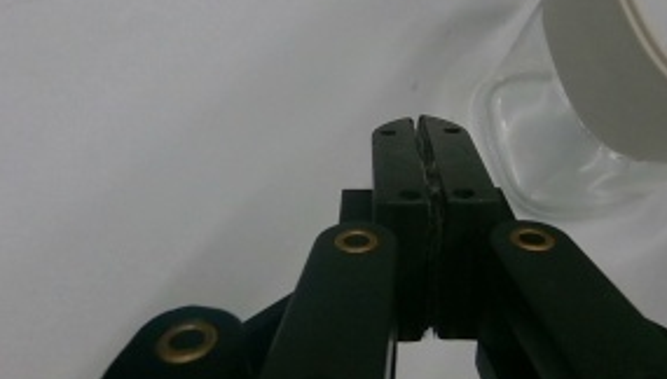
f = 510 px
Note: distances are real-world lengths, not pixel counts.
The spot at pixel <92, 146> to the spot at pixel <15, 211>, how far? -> 3.5 centimeters.
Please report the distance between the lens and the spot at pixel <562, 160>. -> 21.0 centimeters.
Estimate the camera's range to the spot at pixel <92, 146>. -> 20.9 centimeters.
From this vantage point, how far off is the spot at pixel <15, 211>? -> 19.8 centimeters.
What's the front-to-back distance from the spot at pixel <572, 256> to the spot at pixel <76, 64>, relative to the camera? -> 15.1 centimeters.
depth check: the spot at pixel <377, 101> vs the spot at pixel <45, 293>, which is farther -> The spot at pixel <377, 101>.
